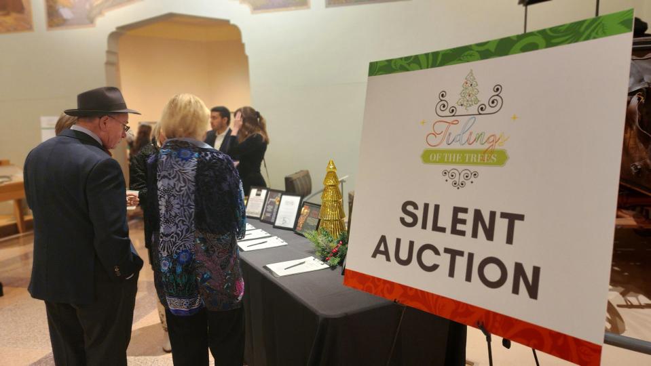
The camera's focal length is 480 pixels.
[INFO] the pine garland with berries at (329, 246) est. width (m): 0.20
[INFO] the dark blazer on background man at (76, 219) measured length (m): 0.65
[INFO] length estimate for the gray fedora hat at (100, 103) (m): 0.29
[INFO] depth of the white paper card at (296, 266) (m): 2.07
